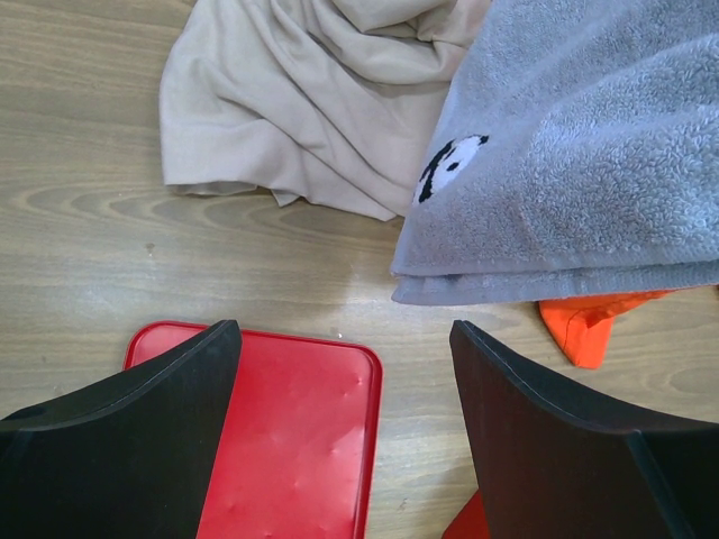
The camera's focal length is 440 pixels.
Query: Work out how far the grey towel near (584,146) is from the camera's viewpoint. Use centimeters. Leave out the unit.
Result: 12.8
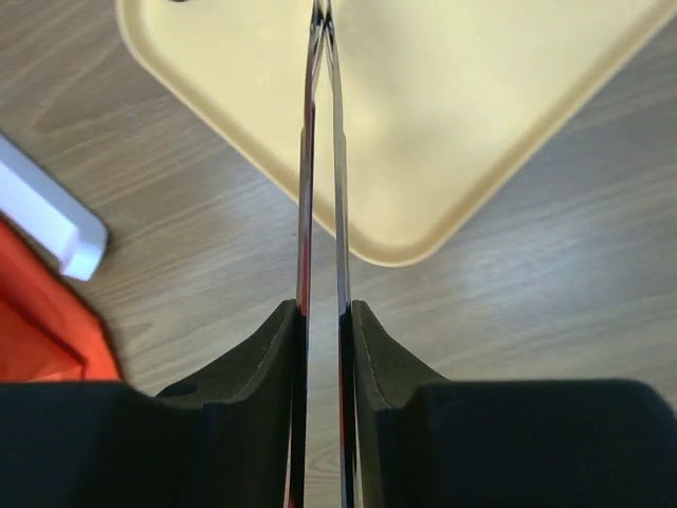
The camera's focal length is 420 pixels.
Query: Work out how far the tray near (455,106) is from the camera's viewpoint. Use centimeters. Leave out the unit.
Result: 21.4
